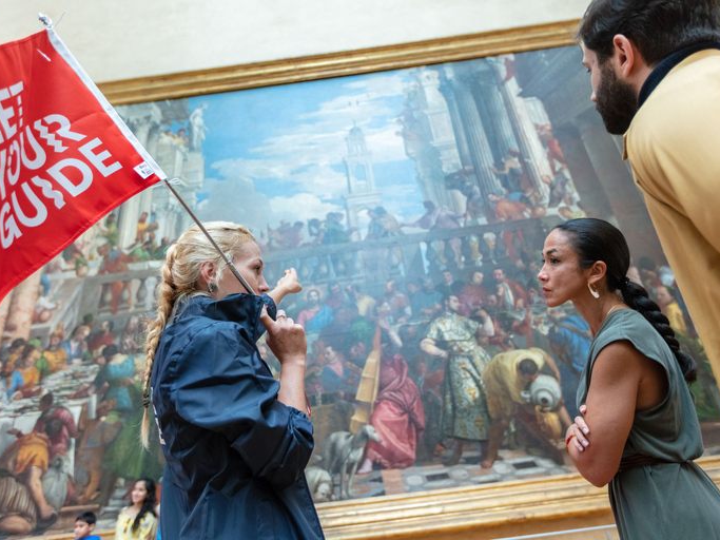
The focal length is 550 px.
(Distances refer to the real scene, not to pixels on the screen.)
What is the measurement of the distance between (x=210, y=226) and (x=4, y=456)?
4.37 meters

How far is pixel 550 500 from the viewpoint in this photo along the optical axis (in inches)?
176

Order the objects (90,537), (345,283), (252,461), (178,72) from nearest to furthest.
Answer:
1. (252,461)
2. (90,537)
3. (345,283)
4. (178,72)

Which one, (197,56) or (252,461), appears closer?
(252,461)

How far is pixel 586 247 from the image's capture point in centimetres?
206

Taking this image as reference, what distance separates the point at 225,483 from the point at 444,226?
4.75m

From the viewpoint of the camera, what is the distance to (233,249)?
2187 millimetres

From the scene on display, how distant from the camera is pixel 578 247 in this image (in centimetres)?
207

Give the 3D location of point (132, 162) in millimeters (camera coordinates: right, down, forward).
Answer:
(-1020, -479, 2444)

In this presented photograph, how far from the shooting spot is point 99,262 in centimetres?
606

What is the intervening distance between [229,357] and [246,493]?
0.39m

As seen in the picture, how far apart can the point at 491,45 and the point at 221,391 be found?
660 centimetres

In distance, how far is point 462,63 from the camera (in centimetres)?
696

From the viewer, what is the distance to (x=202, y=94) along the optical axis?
7033 mm

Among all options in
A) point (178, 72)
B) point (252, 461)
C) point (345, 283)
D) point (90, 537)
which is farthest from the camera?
point (178, 72)

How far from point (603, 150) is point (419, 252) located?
97.5 inches

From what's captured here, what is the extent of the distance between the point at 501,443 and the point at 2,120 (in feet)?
14.3

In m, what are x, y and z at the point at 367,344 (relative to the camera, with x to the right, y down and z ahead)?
(0.07, 0.74, 5.44)

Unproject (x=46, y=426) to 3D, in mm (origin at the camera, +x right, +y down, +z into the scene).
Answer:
(-2978, 1489, 5185)

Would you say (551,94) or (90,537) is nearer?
(90,537)

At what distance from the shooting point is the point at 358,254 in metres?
5.92

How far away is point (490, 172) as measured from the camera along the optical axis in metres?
6.26

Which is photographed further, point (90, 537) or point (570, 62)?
point (570, 62)
